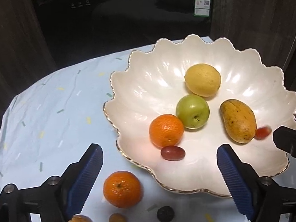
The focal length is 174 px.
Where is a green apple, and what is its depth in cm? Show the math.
Pixel: (192, 111)
Opposite edges: (183, 97), (203, 126)
Size in the image = sqrt((203 - 183)^2 + (126 - 97)^2) = 35 px
Physical size: about 4.9 cm
Depth = focal length * physical size / size in the image = 174 * 4.9 / 35 = 24.4 cm
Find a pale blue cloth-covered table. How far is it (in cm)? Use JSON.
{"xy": [49, 111], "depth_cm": 28.8}
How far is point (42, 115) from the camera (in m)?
0.281
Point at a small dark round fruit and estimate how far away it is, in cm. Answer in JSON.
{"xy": [165, 214], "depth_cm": 17.0}
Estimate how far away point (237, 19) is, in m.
0.433
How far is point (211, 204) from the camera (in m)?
0.183
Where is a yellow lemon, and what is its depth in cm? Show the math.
Pixel: (202, 79)
Opposite edges: (185, 73), (220, 86)
Size in the image = sqrt((220 - 185)^2 + (86 - 73)^2) = 37 px
Physical size: about 5.9 cm
Depth = focal length * physical size / size in the image = 174 * 5.9 / 37 = 27.7 cm
